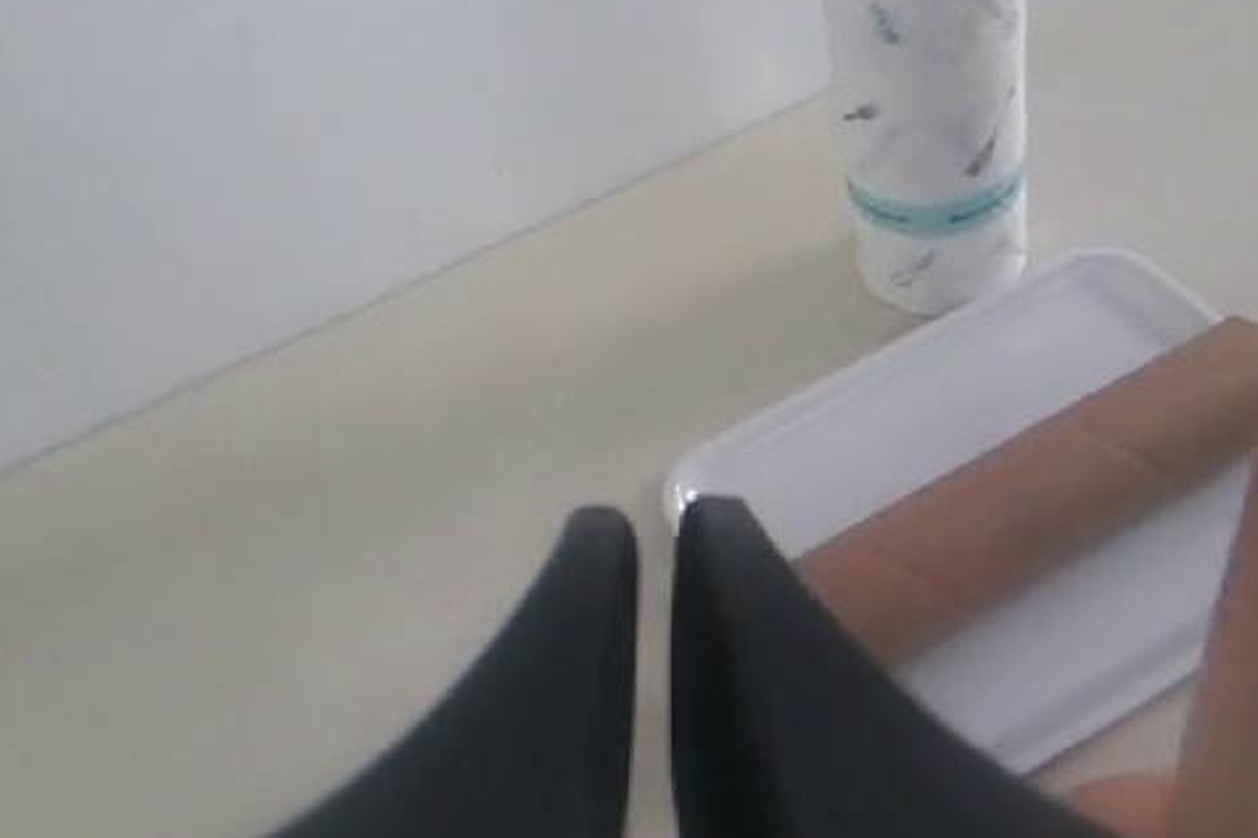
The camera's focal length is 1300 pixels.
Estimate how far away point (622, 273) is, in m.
0.705
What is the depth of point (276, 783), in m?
0.537
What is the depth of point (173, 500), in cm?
65.8
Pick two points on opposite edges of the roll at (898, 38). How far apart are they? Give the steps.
Physical size ≈ 7.8 cm
Edges: (828, 38), (1024, 38)
Apparent size = 1024 - 828 = 196 px
